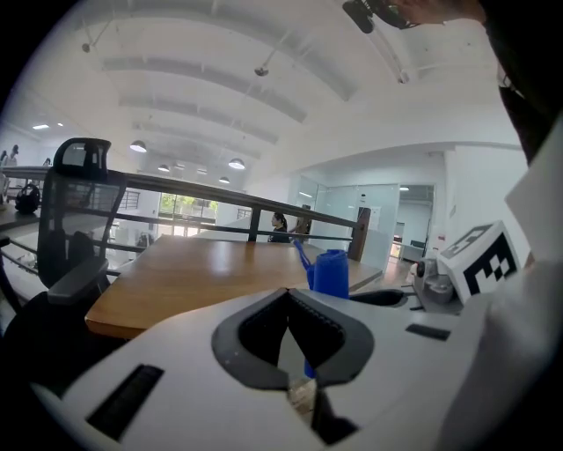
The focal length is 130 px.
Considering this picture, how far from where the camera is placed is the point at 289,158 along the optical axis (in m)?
3.414

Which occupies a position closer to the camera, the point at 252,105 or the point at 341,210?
the point at 252,105

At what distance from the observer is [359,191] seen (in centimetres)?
357.6

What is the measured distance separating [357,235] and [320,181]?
3.134 metres

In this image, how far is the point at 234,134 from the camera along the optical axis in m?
3.766

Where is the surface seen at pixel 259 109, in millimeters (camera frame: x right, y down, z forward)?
(-614, -2995, 2801)

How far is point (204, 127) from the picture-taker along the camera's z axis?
3.305m

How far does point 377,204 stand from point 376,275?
11.240 ft

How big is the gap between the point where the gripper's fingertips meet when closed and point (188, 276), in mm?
308

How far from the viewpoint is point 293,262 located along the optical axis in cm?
57.1

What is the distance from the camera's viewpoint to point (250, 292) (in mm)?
282

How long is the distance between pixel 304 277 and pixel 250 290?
197 millimetres

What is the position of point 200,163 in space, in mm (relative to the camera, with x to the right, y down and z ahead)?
(-3707, -2724, 5047)

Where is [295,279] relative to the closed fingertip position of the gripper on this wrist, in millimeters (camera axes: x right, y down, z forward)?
(28, 116, 281)

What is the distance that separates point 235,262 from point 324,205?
4.537 meters

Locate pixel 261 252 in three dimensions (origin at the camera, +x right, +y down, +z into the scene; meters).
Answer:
(-0.106, 0.135, 0.632)

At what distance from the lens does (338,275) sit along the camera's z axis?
12.3 centimetres

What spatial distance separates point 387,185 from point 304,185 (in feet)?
7.894

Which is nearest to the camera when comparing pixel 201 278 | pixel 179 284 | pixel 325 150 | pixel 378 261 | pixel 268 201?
pixel 179 284

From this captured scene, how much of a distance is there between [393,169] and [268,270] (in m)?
3.903

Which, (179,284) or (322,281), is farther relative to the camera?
(179,284)

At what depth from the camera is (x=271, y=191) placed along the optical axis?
4355mm

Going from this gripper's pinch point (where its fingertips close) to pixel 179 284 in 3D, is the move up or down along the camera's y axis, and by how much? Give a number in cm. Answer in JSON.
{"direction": "down", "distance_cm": 7.8}

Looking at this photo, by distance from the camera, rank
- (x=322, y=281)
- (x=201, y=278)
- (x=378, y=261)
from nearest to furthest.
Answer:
(x=322, y=281)
(x=201, y=278)
(x=378, y=261)

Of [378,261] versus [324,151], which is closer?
[324,151]

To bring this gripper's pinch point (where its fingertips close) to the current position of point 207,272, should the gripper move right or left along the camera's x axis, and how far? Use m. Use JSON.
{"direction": "left", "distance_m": 0.218}

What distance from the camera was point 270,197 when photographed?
4.372 m
